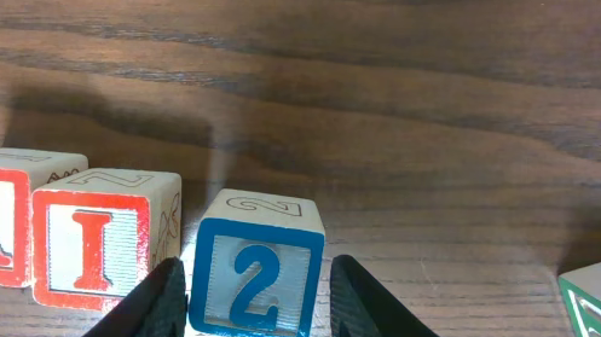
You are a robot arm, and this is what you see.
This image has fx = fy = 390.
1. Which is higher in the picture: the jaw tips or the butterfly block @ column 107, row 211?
the butterfly block @ column 107, row 211
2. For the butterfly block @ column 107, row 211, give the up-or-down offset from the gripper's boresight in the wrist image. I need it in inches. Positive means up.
0.7
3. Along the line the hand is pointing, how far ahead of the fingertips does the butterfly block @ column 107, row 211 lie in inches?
0.2
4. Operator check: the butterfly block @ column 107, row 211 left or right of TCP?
left
